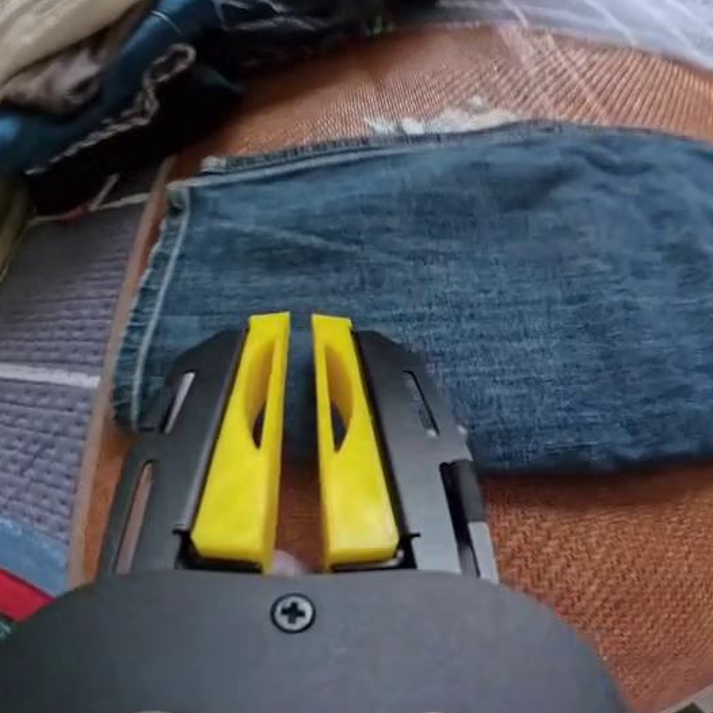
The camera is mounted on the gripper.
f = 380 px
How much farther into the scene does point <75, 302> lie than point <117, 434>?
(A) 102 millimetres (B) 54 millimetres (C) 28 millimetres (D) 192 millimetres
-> B
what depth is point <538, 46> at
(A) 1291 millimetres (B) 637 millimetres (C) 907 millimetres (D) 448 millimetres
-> D
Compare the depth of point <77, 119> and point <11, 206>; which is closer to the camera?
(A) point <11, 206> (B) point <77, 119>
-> B
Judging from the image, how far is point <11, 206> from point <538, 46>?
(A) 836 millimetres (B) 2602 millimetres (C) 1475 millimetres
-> A
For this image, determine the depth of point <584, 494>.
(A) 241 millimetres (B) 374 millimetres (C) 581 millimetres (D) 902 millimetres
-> A
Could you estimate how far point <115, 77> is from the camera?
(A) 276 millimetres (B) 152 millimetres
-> A
